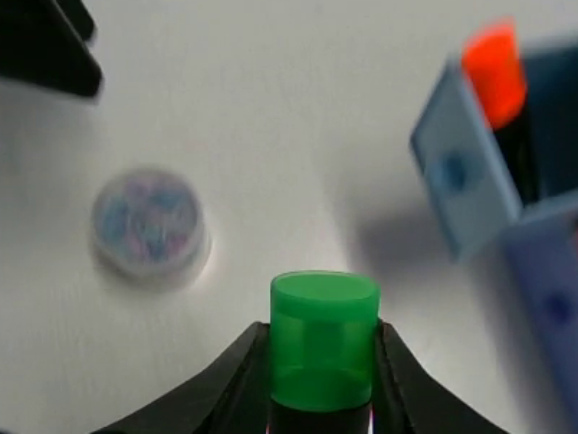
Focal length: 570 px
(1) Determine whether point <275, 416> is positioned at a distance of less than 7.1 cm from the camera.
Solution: Nope.
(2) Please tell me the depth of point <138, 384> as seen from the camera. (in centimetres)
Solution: 33.5 cm.
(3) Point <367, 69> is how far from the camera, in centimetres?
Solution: 41.5 cm.
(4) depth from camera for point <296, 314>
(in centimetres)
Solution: 12.7 cm.
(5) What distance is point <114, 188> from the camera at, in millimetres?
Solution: 326 mm.
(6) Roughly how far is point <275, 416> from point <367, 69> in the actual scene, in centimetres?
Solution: 32.6 cm.
